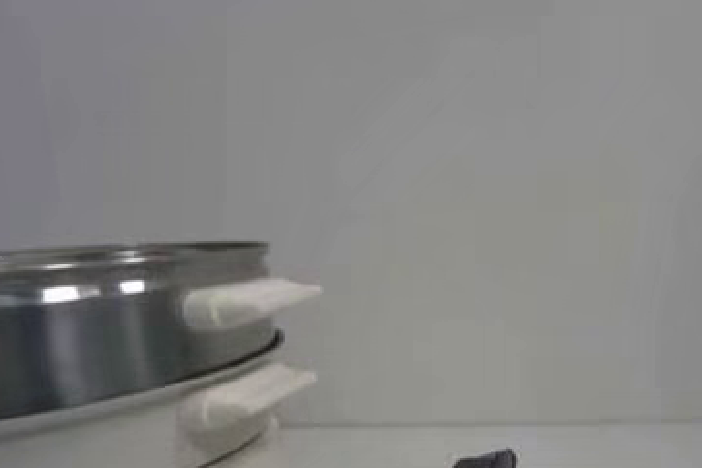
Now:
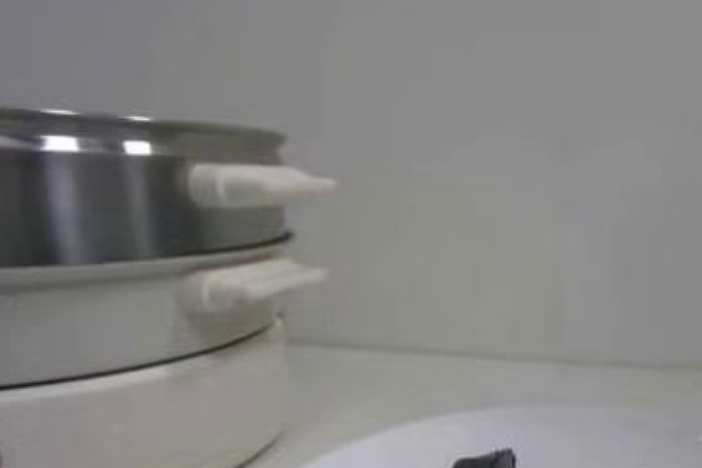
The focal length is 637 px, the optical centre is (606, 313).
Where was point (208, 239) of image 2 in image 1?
[204, 360]
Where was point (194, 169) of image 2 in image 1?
[188, 298]
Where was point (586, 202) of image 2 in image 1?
[561, 269]
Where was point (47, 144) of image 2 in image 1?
[46, 297]
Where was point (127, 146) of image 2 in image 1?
[122, 287]
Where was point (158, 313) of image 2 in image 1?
[158, 438]
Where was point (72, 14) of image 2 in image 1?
[48, 124]
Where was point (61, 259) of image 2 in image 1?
[62, 403]
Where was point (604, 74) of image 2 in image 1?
[568, 148]
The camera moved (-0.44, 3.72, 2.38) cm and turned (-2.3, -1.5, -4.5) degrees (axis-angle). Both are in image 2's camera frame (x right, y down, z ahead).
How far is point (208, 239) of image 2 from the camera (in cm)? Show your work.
Same point in image 1: (204, 360)
Lens distortion: small
With the camera's turn undone = (204, 360) rotated by (2.3, 1.5, 4.5) degrees = (226, 303)
Shift in y = 303 − 239 = 64 px
Pixels from centre = 303 − 313 = -10 px
Depth = (focal length × move down − pixels from centre × move ahead) ÷ shift = (637 × 3.72 − (-10) × 2.38) ÷ 64 = (2369.64 − (-23.8)) ÷ 64 = 2393.44 ÷ 64 = 37.4 cm
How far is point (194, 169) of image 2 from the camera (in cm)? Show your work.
Same point in image 1: (188, 298)
Lens distortion: small
With the camera's turn undone = (188, 298) rotated by (2.3, 1.5, 4.5) degrees = (214, 241)
Shift in y = 241 − 169 = 72 px
Pixels from centre = 241 − 313 = -72 px
Depth = (focal length × move down − pixels from centre × move ahead) ÷ shift = (637 × 3.72 − (-72) × 2.38) ÷ 72 = (2369.64 − (-171.36)) ÷ 72 = 2541 ÷ 72 = 35.3 cm
